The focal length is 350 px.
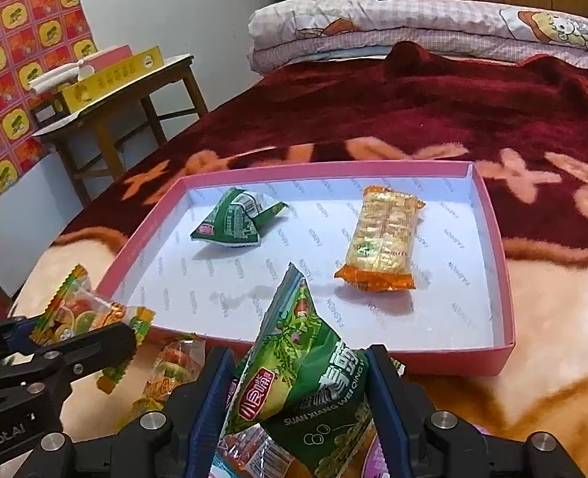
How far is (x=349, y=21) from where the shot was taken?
879mm

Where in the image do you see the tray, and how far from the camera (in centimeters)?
(465, 357), 14.5 centimeters

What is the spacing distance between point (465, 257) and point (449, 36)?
0.868 m

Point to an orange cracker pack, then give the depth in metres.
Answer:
[383,237], 0.222 metres

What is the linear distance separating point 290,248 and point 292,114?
1.090 feet

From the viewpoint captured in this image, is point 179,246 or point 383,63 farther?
point 383,63

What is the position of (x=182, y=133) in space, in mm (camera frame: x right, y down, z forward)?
(-213, -204, 626)

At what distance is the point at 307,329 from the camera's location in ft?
0.343

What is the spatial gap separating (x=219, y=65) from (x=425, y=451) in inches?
95.31

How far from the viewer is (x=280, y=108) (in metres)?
0.575

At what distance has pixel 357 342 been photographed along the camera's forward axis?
19.5cm

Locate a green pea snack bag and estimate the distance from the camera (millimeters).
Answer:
(301, 377), 97 millimeters

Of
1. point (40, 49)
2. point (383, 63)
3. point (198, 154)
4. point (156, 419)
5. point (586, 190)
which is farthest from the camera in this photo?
point (40, 49)

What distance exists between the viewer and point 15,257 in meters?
1.034

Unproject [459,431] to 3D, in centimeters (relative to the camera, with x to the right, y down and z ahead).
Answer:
(3.8, 4.3, 6.4)

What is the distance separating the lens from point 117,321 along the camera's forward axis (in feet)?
0.491

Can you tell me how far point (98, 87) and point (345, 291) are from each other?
120.6cm

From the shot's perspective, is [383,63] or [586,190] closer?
[586,190]

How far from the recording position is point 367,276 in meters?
0.208

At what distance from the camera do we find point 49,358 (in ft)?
0.350

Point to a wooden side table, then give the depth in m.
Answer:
(119, 109), 1.046 m
